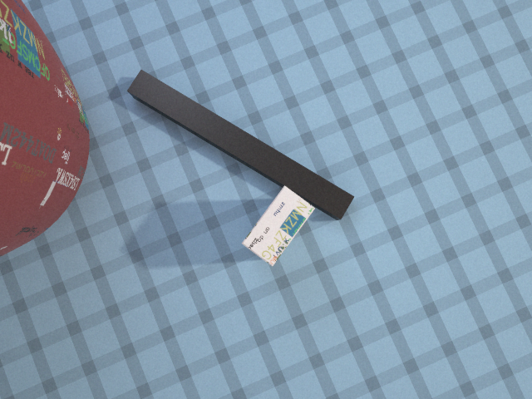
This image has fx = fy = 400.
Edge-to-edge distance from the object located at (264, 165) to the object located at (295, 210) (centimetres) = 0.9
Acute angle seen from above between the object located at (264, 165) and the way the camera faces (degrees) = 60
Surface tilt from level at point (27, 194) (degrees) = 81
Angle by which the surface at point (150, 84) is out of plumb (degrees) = 90
